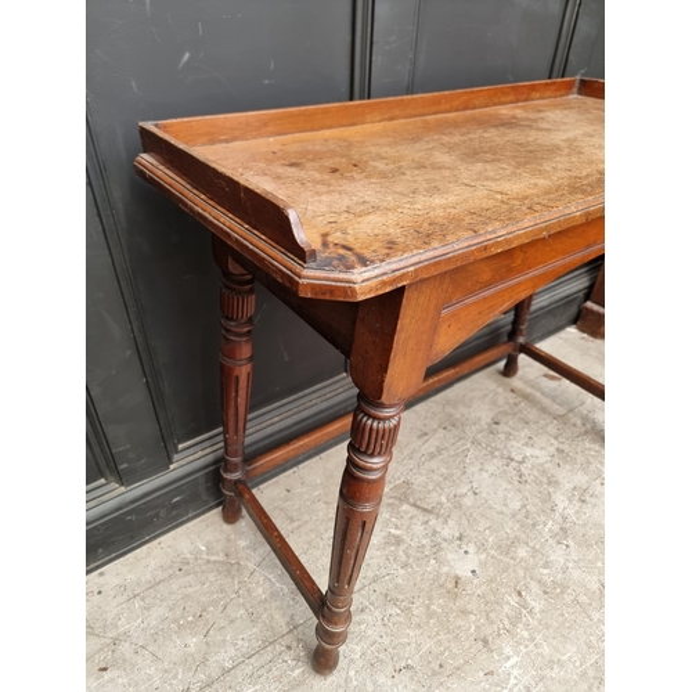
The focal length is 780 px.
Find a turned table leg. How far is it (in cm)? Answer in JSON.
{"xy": [354, 519], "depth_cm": 146.2}
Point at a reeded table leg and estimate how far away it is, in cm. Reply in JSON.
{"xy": [234, 371], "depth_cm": 176.9}
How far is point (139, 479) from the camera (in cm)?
195.3
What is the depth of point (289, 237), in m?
1.139
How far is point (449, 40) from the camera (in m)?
1.896
